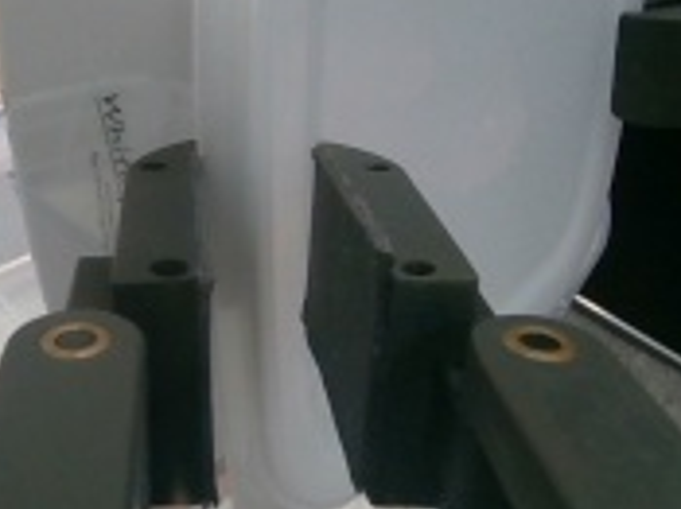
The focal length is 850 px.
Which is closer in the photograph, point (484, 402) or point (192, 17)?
point (484, 402)

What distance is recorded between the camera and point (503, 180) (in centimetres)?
19.4

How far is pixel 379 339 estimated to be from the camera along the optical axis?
3.40 inches

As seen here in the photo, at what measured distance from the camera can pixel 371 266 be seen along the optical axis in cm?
9.0

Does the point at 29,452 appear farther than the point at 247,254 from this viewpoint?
No

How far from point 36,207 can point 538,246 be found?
11.9cm

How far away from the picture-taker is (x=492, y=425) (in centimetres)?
7.4

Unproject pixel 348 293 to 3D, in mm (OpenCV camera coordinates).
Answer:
(1, 4, 96)

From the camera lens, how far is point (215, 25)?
11.2 centimetres

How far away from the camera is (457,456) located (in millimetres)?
84

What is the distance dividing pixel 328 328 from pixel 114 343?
0.036 m

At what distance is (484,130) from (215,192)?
80 mm

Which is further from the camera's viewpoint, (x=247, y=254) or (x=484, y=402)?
(x=247, y=254)

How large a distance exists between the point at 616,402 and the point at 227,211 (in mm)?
63

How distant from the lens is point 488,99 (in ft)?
0.588

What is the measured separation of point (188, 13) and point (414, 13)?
4.2cm

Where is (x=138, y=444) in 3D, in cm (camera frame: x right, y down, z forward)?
(-1.5, 1.5, 6.3)

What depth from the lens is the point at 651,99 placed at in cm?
18.8

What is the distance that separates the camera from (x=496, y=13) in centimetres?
17.0

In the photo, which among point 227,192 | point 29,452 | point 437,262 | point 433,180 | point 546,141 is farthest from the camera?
point 546,141

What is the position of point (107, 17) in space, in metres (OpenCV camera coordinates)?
(-0.040, -0.041, 0.140)

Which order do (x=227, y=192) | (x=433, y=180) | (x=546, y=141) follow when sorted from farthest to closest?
1. (x=546, y=141)
2. (x=433, y=180)
3. (x=227, y=192)

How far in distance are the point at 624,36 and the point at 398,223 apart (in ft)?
0.376
